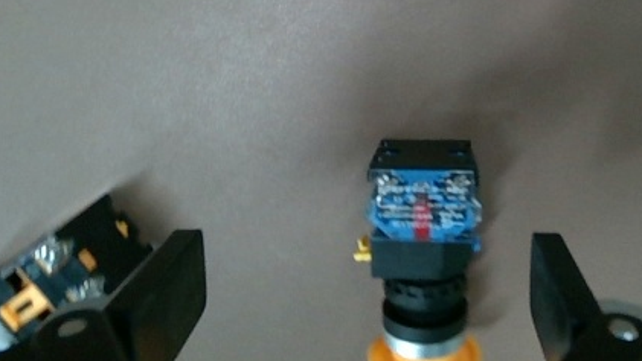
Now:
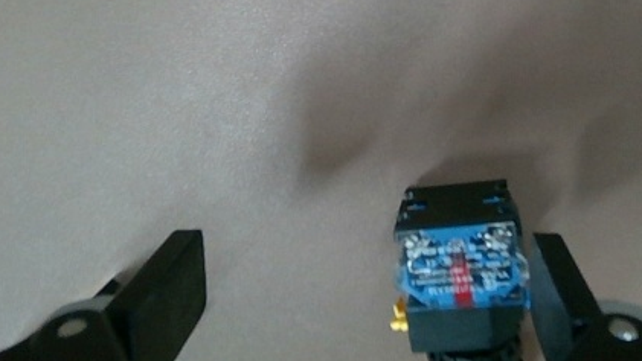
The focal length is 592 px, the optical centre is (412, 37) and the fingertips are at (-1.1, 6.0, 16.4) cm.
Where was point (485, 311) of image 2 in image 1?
[439, 246]
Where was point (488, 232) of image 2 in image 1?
[450, 178]
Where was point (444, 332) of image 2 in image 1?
[401, 262]
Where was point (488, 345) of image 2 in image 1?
[438, 276]
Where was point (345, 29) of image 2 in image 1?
out of view
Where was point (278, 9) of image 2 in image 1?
out of view
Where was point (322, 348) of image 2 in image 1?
[289, 276]
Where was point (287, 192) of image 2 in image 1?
[275, 131]
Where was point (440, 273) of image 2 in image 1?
[404, 209]
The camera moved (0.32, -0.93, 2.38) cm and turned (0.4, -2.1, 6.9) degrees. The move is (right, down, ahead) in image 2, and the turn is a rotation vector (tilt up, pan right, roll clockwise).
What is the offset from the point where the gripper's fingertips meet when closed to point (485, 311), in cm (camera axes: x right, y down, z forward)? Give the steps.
Same point in image 1: (439, 246)
Lens distortion: small
With the camera's turn undone = (439, 246) rotated by (-0.4, 2.1, -6.9) degrees = (486, 245)
Shift in y = 245 - 311 = -66 px
Pixels from centre = 245 - 37 = 208 px
Depth = (focal length * move down - pixels from centre * move ahead) / shift = (592 * (-0.93) - 208 * 2.38) / (-66) = (-550.56 - 495.04) / (-66) = -1045.6 / (-66) = 15.8 cm
Right of the camera = (x - centre x) * depth / focal length = (485 - 412) * 15.8 / 592 = 1.9 cm
Down from the camera = (y - centre y) * depth / focal length = (311 - 37) * 15.8 / 592 = 7.3 cm
From the fingertips = (right, down, depth) - fingertips = (1.9, 7.3, 15.8) - (-1.1, 6.0, 16.4) = (3.0, 1.3, -0.6) cm
If I closed now, would that point be between the fingertips? maybe
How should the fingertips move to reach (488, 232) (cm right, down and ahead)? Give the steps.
Same point in image 1: (450, 178)
Lens distortion: small
With the camera's turn undone = (450, 178) rotated by (-0.4, 2.1, -6.9) degrees = (489, 176)
Shift in y = 176 - 232 = -56 px
Pixels from centre = 176 - 37 = 139 px
Depth = (focal length * move down - pixels from centre * move ahead) / shift = (592 * (-0.93) - 139 * 2.38) / (-56) = (-550.56 - 330.82) / (-56) = -881.38 / (-56) = 15.7 cm
Right of the camera = (x - centre x) * depth / focal length = (488 - 412) * 15.7 / 592 = 2.0 cm
Down from the camera = (y - centre y) * depth / focal length = (232 - 37) * 15.7 / 592 = 5.2 cm
From the fingertips = (right, down, depth) - fingertips = (2.0, 5.2, 15.7) - (-1.1, 6.0, 16.4) = (3.1, -0.8, -0.7) cm
If I closed now, would that point be between the fingertips? maybe
